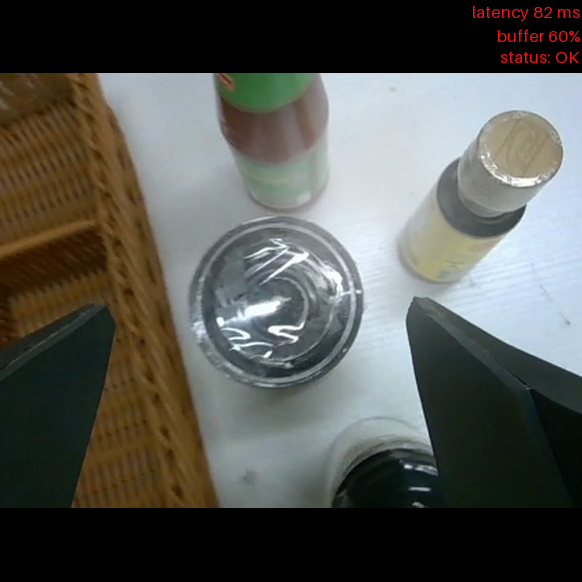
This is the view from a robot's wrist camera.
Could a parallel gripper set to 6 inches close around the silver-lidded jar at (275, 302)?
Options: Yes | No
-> Yes
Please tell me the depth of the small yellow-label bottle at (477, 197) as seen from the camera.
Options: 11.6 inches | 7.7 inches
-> 7.7 inches
